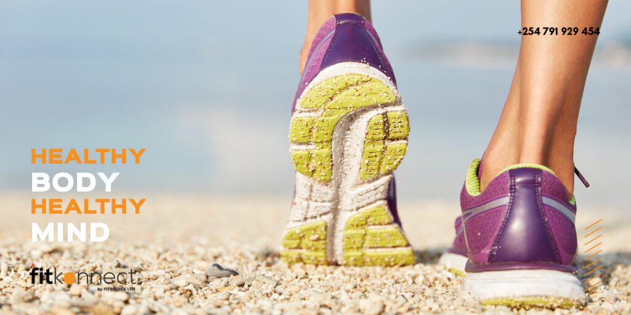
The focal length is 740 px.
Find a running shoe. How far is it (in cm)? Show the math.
Location: (347, 153)
Edges: (345, 264), (349, 13)
Size in pixels = √((349 - 345)² + (264 - 13)²) = 251 px
Physical size ≈ 17.0 cm
Depth = focal length · physical size / size in pixels = 740 · 17.0 / 251 = 50.1 cm
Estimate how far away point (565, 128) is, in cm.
43.7
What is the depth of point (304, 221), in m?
0.524
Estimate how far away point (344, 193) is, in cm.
51.6
